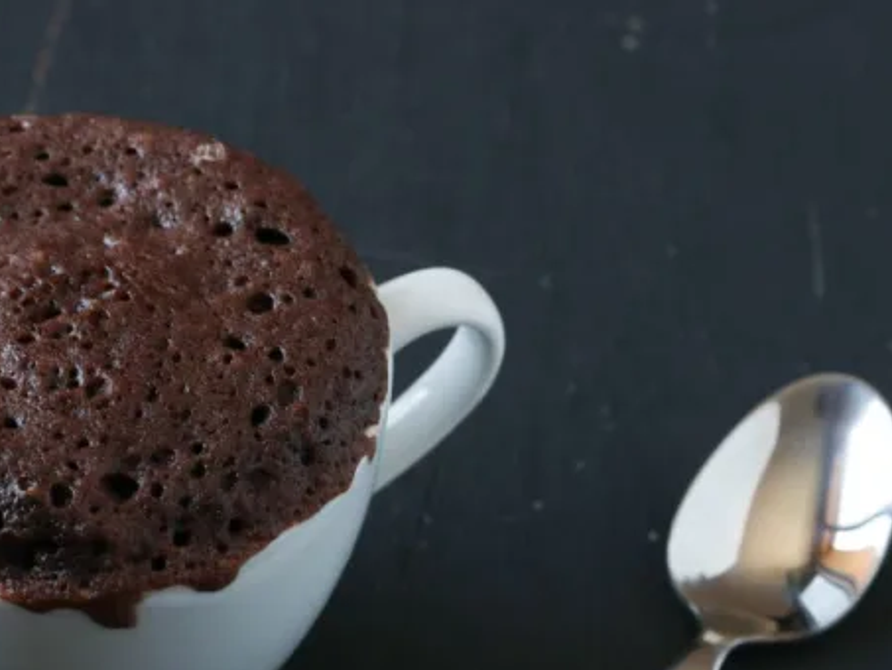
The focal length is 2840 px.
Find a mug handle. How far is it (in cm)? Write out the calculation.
Pixel: (447, 369)
Endpoints: (381, 489), (457, 270)
Apparent size = sqrt((457 - 381)^2 + (489 - 270)^2) = 232 px
Physical size: about 3.2 cm
Depth = focal length * physical size / apparent size = 2840 * 3.2 / 232 = 39.2 cm
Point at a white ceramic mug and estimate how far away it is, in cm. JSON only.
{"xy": [81, 665], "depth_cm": 35.1}
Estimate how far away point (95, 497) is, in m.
0.344
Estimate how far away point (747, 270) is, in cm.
47.6
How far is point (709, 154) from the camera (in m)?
0.494
